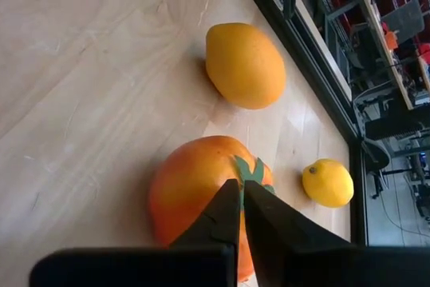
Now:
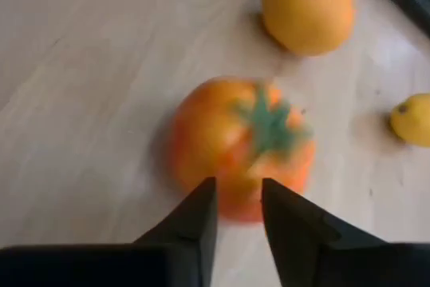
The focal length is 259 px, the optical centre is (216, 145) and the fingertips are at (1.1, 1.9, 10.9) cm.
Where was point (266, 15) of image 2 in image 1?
[208, 62]
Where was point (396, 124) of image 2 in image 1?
[306, 183]
